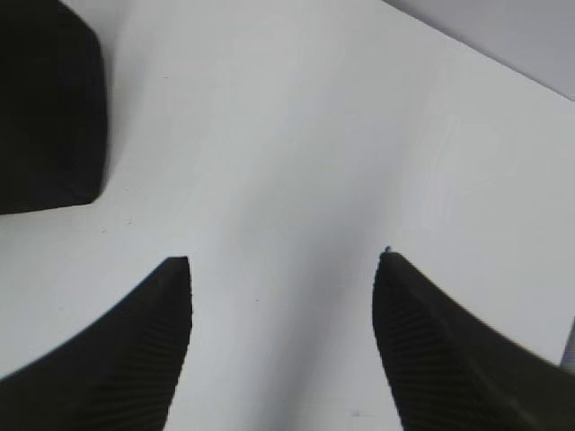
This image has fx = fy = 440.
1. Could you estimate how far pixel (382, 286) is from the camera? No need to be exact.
11 centimeters.
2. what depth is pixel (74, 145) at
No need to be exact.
Roughly 35 centimeters.
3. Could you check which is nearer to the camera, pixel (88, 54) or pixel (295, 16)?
Pixel (88, 54) is the nearer one.
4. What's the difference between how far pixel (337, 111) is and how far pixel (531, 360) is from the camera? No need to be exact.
37 centimeters more distance.
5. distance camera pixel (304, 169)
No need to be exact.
It's about 44 centimeters away.
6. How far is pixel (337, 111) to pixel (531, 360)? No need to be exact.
Straight line: 39 centimeters.
